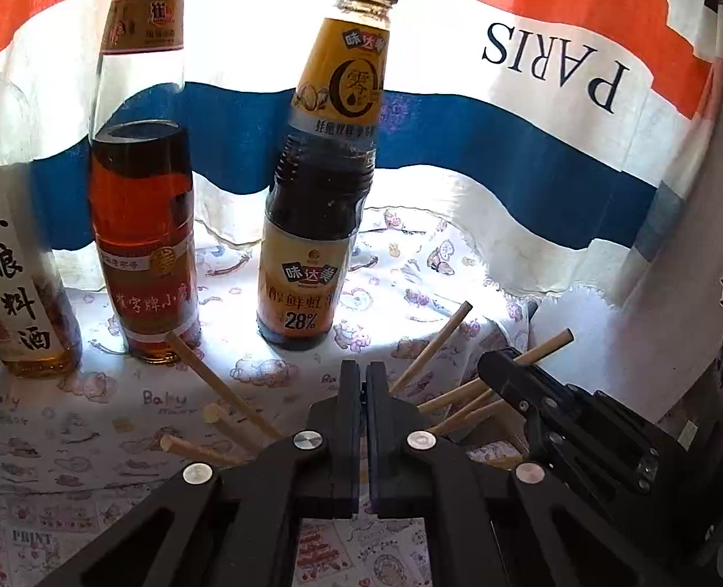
[request] Please report the distance between the lens and the spot at (143, 86).
[reply] 11.6 cm
[request] Please report the distance between the lens and the spot at (394, 560).
[reply] 26.3 cm
[request] Please report the distance between the lens and the spot at (303, 353).
[reply] 25.7 cm
[request] Please report the distance between the lens and the spot at (542, 214).
[reply] 20.5 cm
[request] Please report the distance between the lens and the spot at (152, 366).
[reply] 20.8 cm
